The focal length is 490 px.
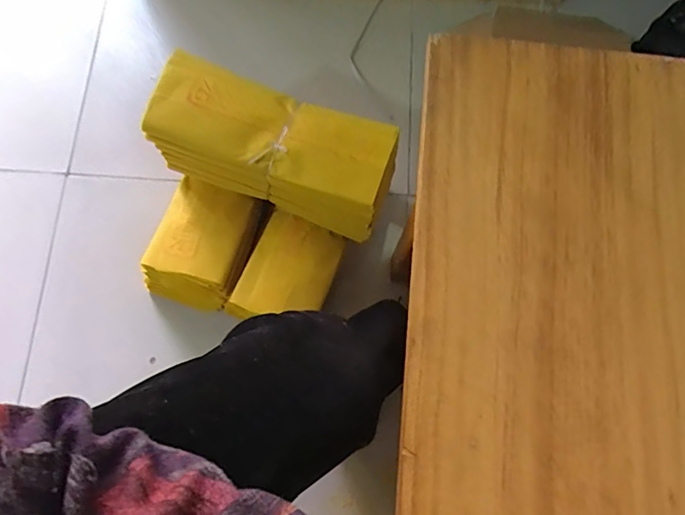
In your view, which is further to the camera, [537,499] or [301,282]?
[301,282]

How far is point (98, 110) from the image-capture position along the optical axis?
923 mm

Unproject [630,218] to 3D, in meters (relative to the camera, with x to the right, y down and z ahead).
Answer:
(0.215, -0.029, 0.368)

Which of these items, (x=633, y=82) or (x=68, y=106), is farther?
(x=68, y=106)

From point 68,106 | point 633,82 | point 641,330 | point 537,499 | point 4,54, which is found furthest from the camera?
point 68,106

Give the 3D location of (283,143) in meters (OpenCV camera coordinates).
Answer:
(-0.076, -0.147, 0.642)

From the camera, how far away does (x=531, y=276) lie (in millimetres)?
350

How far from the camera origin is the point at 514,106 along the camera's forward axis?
0.395 meters

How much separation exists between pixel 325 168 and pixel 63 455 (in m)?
0.488

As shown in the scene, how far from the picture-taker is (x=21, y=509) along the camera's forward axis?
0.616 feet

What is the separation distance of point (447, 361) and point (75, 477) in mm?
223

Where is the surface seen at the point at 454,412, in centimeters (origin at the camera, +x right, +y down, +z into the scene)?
(7.4, 10.3, 32.0)

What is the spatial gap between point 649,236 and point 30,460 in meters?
0.406

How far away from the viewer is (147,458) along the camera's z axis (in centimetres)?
24.0

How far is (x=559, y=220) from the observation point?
365 millimetres

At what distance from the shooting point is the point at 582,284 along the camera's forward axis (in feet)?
1.151

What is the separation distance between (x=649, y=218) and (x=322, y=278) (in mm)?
446

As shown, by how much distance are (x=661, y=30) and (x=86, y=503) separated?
1069 millimetres

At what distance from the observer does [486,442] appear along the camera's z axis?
317mm

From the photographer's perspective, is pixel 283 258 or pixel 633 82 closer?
pixel 633 82

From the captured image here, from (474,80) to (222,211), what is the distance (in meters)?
0.435

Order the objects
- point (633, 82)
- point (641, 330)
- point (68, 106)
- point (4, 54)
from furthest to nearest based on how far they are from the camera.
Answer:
1. point (68, 106)
2. point (4, 54)
3. point (633, 82)
4. point (641, 330)

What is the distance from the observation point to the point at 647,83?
396mm
